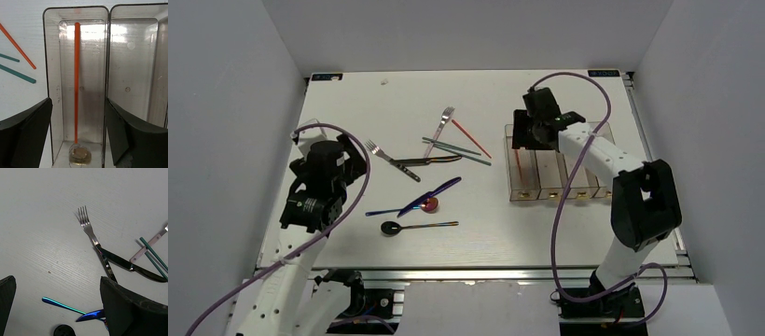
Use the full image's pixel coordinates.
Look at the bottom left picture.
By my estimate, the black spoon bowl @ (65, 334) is thirty-two centimetres from the camera.
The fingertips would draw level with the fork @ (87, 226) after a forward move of twenty-three centimetres.
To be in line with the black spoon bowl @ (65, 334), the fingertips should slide one centimetre right.
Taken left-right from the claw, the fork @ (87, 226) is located six centimetres right.
